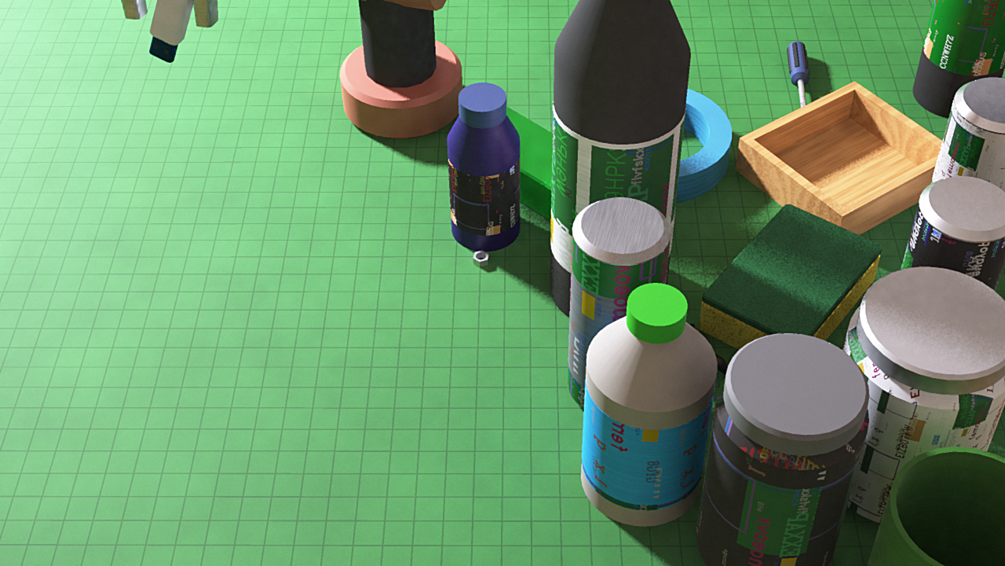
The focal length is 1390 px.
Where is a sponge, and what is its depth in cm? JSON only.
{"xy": [790, 281], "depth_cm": 86.3}
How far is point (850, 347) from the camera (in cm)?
72.1
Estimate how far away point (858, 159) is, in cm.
98.9
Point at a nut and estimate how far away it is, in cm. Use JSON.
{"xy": [480, 255], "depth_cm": 92.5}
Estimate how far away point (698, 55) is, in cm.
108.5
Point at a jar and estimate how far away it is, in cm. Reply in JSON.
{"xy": [782, 453], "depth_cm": 65.5}
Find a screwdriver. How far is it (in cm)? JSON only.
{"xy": [798, 67], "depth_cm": 104.9}
